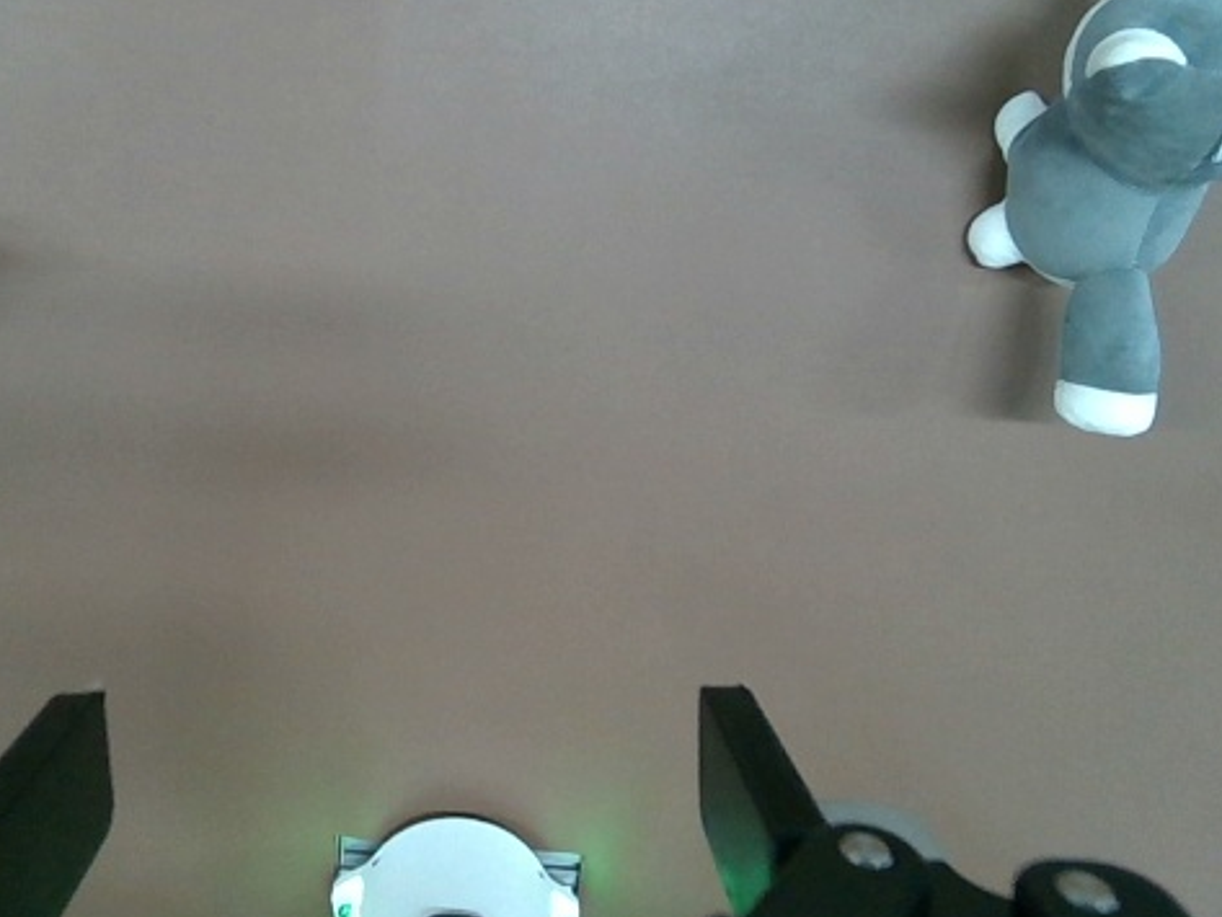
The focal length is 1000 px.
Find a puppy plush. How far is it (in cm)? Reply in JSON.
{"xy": [1174, 102], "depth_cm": 49.4}
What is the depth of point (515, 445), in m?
0.690
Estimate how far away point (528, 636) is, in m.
0.719
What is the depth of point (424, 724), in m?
0.736
